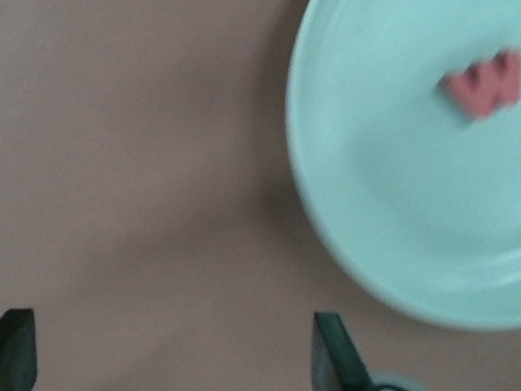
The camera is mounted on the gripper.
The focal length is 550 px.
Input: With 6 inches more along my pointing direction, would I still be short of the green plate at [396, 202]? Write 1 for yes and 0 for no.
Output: 0
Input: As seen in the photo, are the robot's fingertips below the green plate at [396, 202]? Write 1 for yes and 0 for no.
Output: 1
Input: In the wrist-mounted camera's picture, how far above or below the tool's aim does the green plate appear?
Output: 0.8 inches up
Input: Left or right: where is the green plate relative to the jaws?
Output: right
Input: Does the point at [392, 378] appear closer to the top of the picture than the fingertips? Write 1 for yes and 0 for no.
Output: 0
